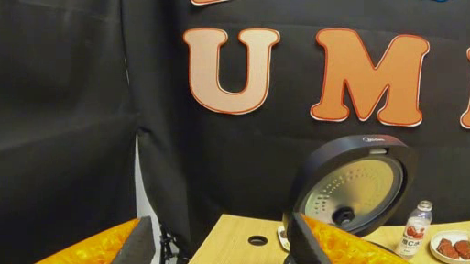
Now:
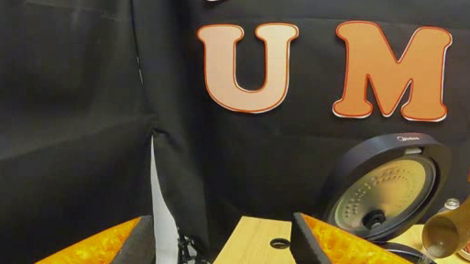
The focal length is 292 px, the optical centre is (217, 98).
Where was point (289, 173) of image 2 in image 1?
[267, 173]
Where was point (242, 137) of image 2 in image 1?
[223, 137]
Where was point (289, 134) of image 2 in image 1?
[269, 135]
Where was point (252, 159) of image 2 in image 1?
[232, 159]
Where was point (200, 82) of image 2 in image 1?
[184, 84]
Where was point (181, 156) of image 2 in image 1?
[164, 154]
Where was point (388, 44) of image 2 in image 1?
[366, 51]
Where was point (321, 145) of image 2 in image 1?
[298, 146]
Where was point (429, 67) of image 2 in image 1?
[406, 74]
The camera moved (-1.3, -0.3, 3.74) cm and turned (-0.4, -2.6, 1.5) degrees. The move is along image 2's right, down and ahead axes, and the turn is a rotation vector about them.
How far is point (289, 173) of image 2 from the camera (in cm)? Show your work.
Match in image 1: (267, 173)
Lens distortion: too large to triangulate
Estimated depth ~ 91.3 cm
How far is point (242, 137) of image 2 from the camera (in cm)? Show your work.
Match in image 1: (223, 137)
Lens distortion: too large to triangulate
Estimated depth ~ 96.4 cm
